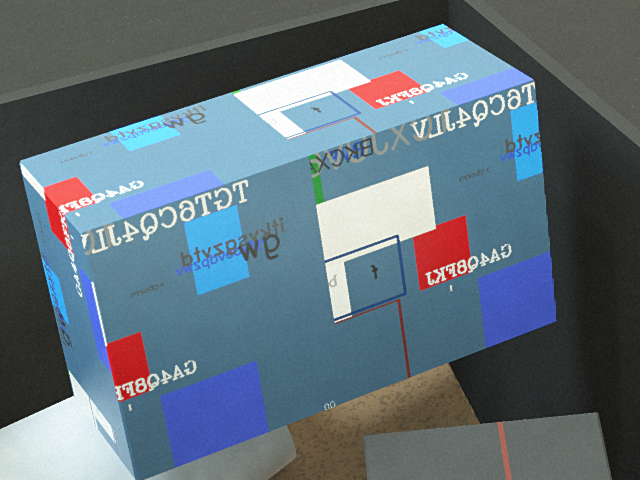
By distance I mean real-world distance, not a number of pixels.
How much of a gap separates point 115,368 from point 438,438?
0.370 feet

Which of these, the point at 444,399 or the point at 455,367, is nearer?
the point at 444,399

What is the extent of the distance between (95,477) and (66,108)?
0.493 ft

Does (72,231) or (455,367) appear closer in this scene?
(72,231)

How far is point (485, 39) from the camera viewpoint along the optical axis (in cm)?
81.4

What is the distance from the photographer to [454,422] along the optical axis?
774 mm

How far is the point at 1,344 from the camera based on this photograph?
2.697 ft

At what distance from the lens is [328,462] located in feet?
2.529

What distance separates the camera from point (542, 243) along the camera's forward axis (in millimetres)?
713

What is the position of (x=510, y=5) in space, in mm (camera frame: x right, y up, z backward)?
(303, 373, -3203)

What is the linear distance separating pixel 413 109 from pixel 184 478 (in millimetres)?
160

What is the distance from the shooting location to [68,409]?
0.735 meters

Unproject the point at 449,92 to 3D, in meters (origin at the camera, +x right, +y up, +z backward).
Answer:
(0.044, 0.050, -0.684)

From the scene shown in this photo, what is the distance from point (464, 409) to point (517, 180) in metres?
0.119

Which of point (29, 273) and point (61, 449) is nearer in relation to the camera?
point (61, 449)

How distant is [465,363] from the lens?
3.024 feet

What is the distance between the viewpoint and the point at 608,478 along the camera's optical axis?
2.177 feet
